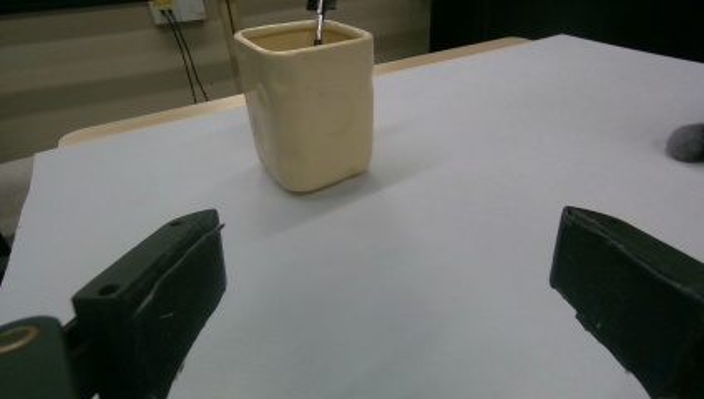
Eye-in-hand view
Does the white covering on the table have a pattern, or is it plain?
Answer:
The white covering looks plain, with no printed pattern.
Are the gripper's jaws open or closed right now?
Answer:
Wide open
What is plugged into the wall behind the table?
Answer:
Cables
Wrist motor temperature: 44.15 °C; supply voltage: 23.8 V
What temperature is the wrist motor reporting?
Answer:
The wrist motor is reporting 44.15 °C.
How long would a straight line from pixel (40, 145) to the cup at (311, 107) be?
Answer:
1.422 m.
